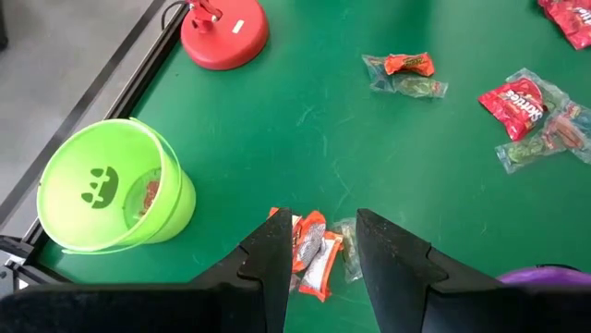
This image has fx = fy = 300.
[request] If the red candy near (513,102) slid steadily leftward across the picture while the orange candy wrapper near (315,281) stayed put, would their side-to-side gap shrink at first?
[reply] yes
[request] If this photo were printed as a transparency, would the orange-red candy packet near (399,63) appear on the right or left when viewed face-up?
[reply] right
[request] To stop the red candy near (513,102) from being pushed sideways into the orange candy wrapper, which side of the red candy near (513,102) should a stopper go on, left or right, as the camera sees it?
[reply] left
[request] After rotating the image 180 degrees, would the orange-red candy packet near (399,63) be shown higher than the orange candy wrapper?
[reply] no
